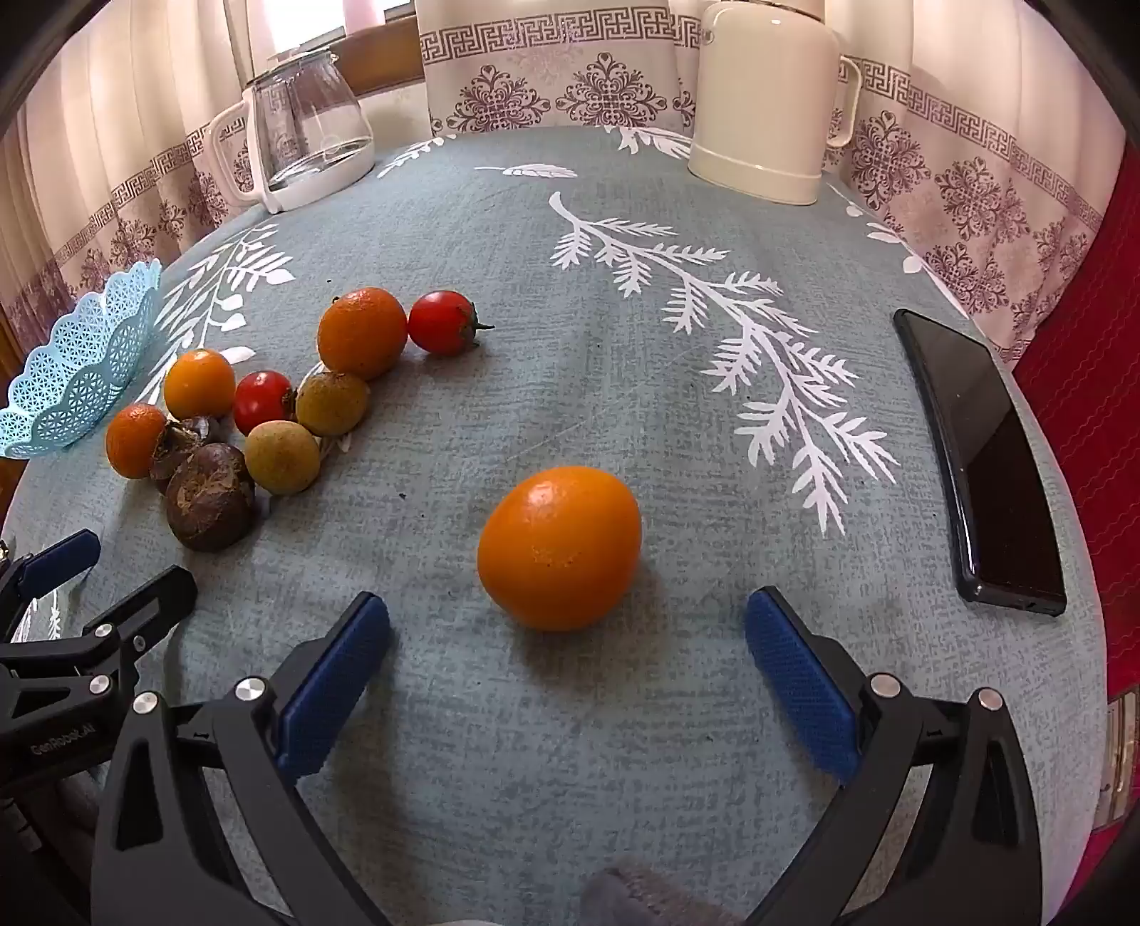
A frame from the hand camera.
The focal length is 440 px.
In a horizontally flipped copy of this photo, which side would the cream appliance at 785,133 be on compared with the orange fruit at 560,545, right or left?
left
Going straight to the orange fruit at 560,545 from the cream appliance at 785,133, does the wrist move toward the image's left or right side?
left
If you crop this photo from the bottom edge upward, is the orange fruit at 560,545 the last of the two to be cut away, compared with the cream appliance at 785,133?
no
